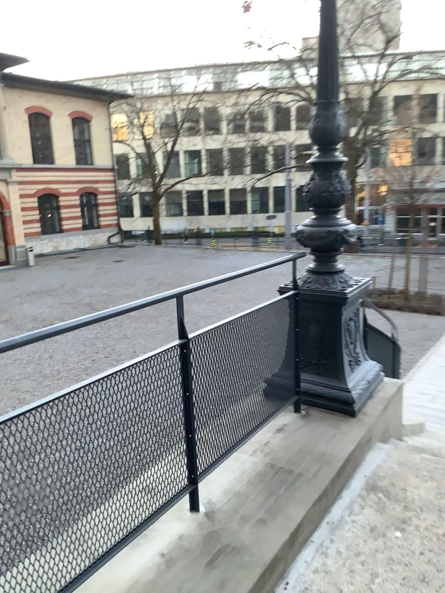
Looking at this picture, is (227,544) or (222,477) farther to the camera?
(222,477)

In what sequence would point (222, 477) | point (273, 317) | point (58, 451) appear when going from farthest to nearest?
point (273, 317)
point (222, 477)
point (58, 451)

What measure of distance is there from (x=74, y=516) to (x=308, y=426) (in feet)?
5.30

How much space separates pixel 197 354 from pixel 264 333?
0.61m

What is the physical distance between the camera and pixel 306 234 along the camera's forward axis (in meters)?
3.04

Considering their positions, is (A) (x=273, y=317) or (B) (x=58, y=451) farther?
(A) (x=273, y=317)

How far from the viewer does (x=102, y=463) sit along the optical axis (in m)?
1.72

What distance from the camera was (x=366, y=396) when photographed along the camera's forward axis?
3.17 metres

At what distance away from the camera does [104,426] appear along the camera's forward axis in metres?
1.71

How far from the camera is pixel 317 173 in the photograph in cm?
298

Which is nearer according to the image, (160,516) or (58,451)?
(58,451)

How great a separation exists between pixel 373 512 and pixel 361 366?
116 cm

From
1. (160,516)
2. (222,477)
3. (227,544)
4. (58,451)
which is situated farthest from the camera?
(222,477)

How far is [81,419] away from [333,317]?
1.91 metres

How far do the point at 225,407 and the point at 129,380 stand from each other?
2.36ft

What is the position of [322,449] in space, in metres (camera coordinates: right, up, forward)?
(0.54, -0.86, 2.64)

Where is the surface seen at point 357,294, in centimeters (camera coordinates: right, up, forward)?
(93, -3, 336)

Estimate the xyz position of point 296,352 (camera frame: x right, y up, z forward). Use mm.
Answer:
(465, -385, 3029)

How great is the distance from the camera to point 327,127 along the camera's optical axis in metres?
2.96

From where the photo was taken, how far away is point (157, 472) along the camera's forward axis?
6.60ft

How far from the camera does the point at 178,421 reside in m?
2.08

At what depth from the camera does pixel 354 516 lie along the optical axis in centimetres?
234

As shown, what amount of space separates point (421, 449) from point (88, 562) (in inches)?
80.3
